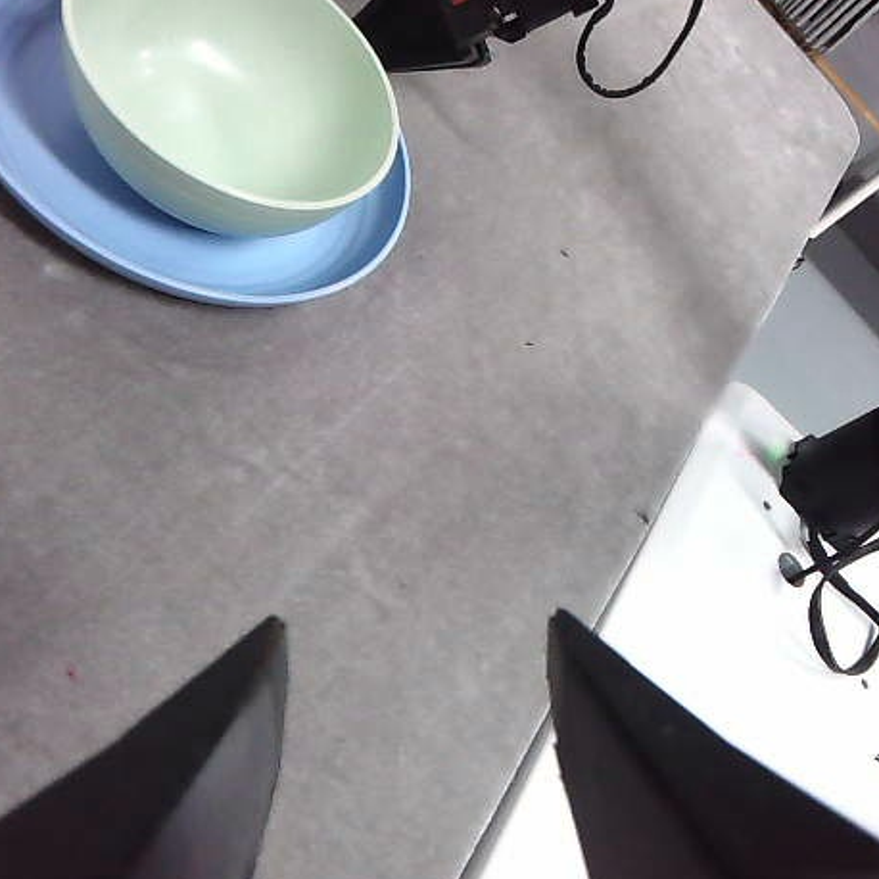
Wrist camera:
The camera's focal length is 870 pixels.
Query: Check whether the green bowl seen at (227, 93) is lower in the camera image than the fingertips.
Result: No.
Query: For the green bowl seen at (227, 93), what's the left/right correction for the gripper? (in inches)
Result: Around 3.7 inches left.
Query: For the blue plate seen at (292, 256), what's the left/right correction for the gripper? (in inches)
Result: Around 2.3 inches left.
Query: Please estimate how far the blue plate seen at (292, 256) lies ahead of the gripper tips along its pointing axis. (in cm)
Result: About 28.7 centimetres, forward only.
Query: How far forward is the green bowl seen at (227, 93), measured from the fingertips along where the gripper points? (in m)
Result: 0.339 metres in the pointing direction.
